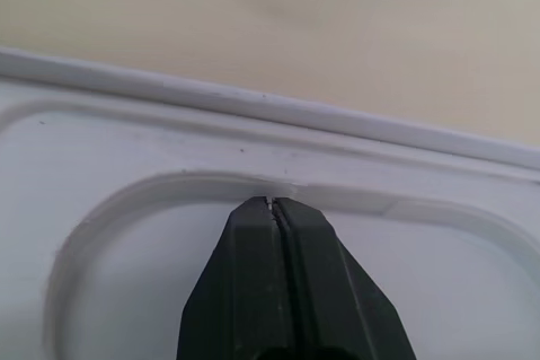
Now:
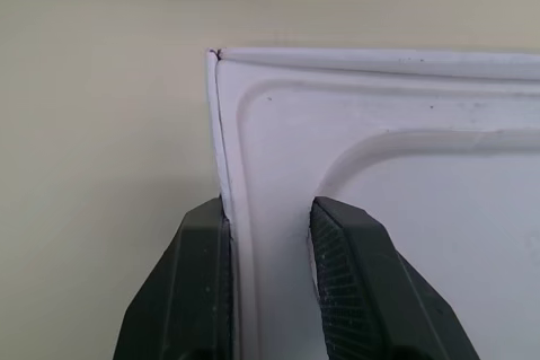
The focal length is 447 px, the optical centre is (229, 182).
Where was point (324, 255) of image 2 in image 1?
on the gripper
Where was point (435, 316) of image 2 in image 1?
on the gripper
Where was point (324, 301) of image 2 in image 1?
on the gripper
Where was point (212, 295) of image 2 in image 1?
on the gripper
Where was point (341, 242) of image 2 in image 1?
on the gripper
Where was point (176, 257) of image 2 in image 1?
on the gripper
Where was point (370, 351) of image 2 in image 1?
on the gripper
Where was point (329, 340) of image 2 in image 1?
on the gripper
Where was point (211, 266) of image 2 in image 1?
on the gripper
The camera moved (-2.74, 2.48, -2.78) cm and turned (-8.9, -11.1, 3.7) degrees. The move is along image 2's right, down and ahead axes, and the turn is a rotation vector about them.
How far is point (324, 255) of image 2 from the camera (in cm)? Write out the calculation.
Match in image 1: it moves with the camera, so can't triangulate
Depth by eye ≈ 7.8 cm
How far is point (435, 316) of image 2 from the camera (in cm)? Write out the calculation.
Match in image 1: it moves with the camera, so can't triangulate
Depth by eye ≈ 6.2 cm
